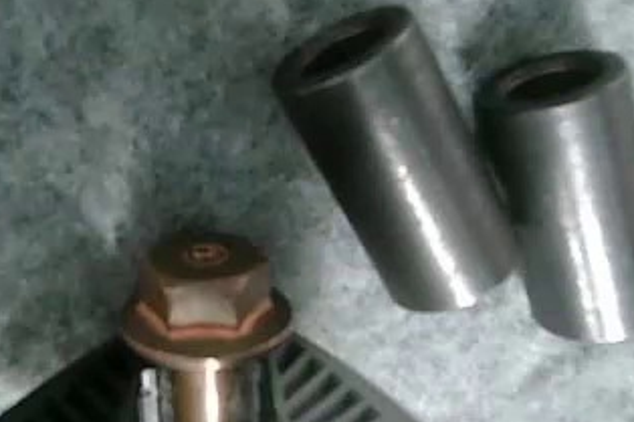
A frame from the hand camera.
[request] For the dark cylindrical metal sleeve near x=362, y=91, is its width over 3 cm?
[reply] No
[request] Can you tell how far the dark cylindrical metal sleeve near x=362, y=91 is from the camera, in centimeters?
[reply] 10.1 cm or so.
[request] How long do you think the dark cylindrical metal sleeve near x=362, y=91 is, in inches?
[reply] 1.5 in or so.
